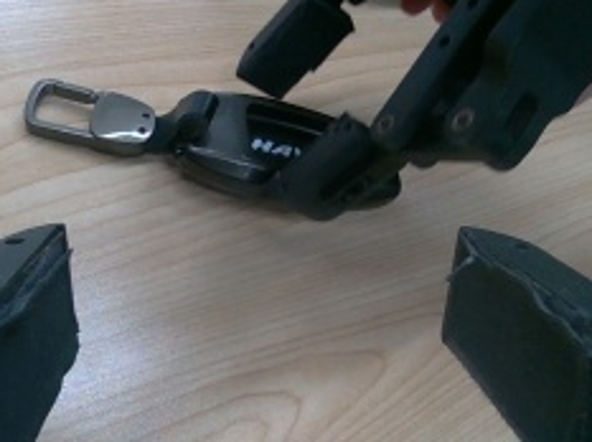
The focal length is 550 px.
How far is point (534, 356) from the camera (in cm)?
8.1
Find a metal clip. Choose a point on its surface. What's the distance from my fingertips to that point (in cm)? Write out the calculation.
Where the fingertips would meet: pixel (250, 245), depth: about 10.8 cm
Metal clip: pixel (120, 130), depth: about 18.3 cm
Forward = object depth - fingertip depth = 18.3 - 10.8 = 7.5 cm
Right of the fingertips: about -4.0 cm
Down from the fingertips: about -4.1 cm
Total distance = sqrt(forward^2 + right^2 + down^2) = sqrt(7.5^2 + (-4.0)^2 + (-4.1)^2) = 9.4 cm
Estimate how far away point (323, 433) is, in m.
0.164
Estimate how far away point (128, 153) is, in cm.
18.7
